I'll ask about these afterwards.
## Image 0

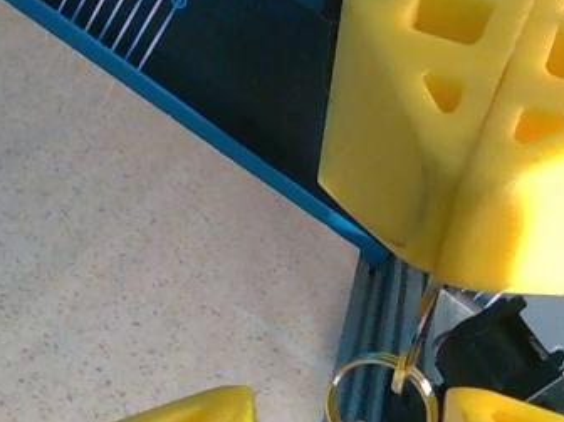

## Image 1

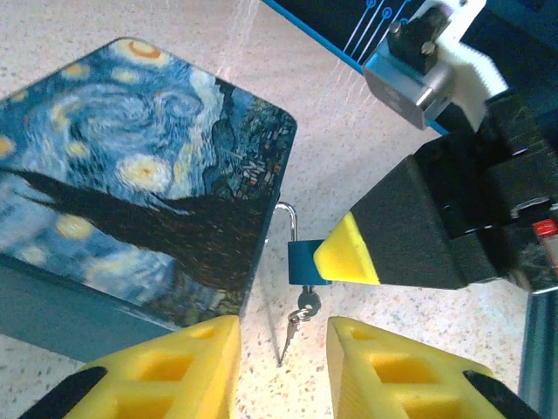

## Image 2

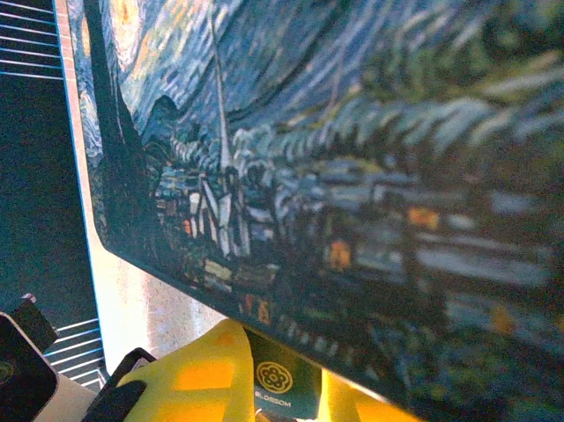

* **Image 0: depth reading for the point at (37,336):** 0.408 m
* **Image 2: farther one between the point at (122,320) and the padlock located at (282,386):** the point at (122,320)
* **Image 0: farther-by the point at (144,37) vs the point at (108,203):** 0.217 m
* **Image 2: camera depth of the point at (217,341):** 0.079 m
